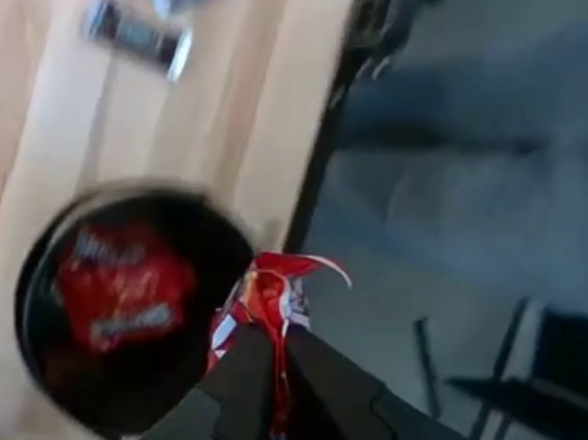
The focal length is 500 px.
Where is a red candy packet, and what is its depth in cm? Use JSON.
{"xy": [123, 276], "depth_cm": 35.3}
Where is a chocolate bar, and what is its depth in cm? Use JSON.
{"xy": [157, 44], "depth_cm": 36.4}
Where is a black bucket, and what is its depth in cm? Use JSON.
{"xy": [120, 389], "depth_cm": 32.1}
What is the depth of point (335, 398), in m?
0.071
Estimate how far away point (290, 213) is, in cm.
44.9
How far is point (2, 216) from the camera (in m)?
0.347
